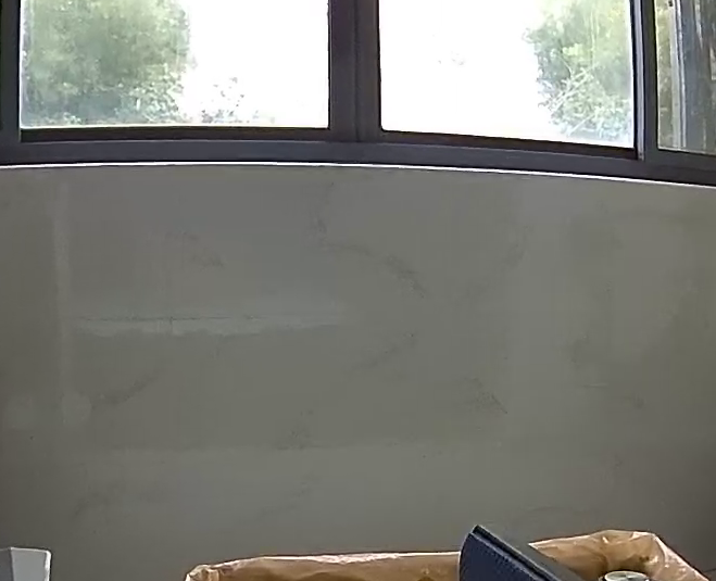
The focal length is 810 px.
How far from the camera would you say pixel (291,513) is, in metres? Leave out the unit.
1.67
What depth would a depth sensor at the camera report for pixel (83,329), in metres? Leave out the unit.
1.52
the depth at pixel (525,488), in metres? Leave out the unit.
1.80
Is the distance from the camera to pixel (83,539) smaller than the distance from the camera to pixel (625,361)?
yes
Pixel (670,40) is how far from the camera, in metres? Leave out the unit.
1.97
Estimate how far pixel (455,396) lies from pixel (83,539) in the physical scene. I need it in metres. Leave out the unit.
0.85
